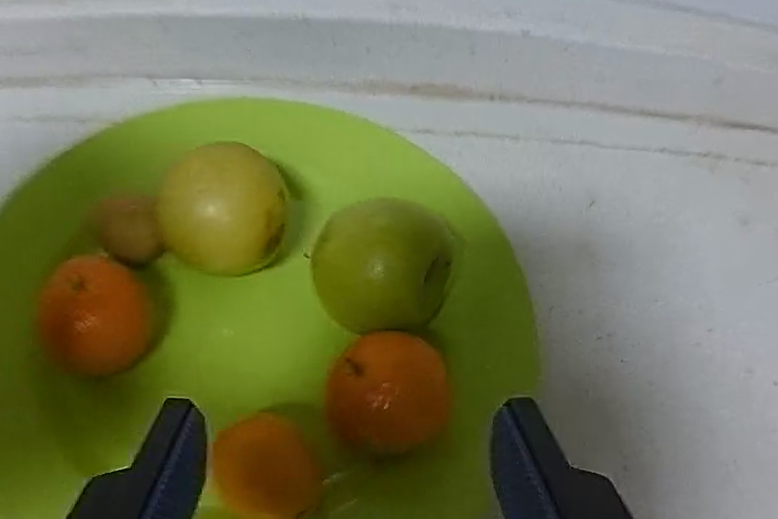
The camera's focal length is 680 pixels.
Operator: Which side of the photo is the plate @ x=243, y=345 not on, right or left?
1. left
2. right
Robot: 2
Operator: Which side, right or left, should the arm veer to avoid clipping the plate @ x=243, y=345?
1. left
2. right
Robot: 2
